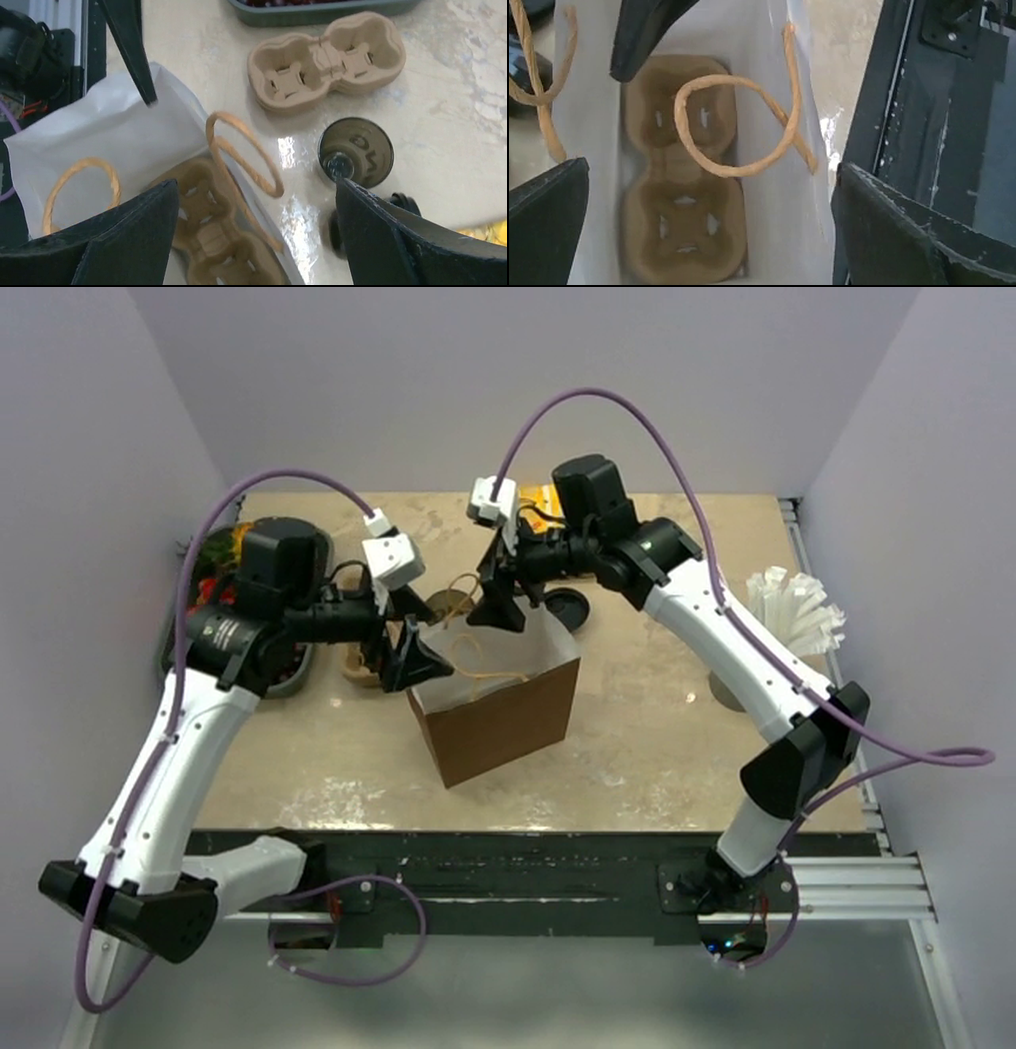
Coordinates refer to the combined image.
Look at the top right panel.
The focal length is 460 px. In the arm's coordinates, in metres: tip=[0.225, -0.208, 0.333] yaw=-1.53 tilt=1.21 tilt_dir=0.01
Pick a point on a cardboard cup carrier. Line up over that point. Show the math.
Cardboard cup carrier: pixel (678, 186)
Going straight down, the gripper lands at: (691, 236)
Offset right in the picture ≈ -0.013 m
Offset up in the picture ≈ 0.043 m
Picture right, in the arm's axes = (cos(yaw), sin(yaw)) = (cos(-1.53), sin(-1.53)) = (0.041, -0.999)
Picture up, in the arm's axes = (-sin(yaw), cos(yaw)) = (0.999, 0.041)
Move = offset right × picture right + offset up × picture up = -0.013 × (0.041, -0.999) + 0.043 × (0.999, 0.041) = (0.042, 0.015) m
Goal = tip + move = (0.225, -0.208) + (0.042, 0.015) = (0.267, -0.193) m
Distance to move = √(0.042² + 0.015²) = 0.045 m
Lined up before the move (within 0.02 m)? 0.045 ≥ 0.02, so no
